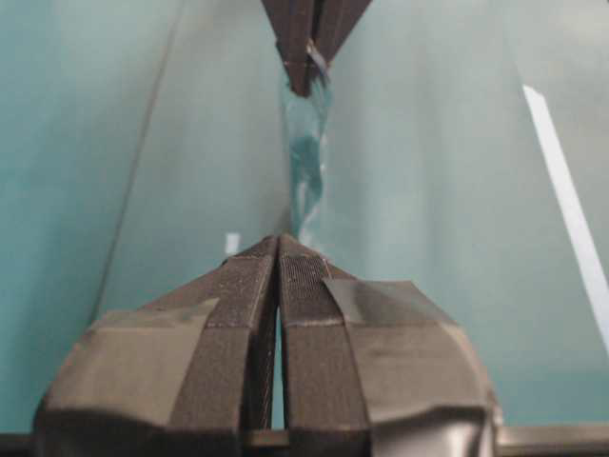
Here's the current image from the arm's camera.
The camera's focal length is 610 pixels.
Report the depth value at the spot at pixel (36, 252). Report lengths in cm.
46.6 cm
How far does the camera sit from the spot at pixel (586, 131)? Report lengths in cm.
54.5 cm
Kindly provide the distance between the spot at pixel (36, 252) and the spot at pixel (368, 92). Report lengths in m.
0.325 m
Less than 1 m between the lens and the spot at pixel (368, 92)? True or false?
True
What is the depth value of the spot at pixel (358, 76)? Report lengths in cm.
58.7 cm
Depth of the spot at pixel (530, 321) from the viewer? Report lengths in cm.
43.3 cm
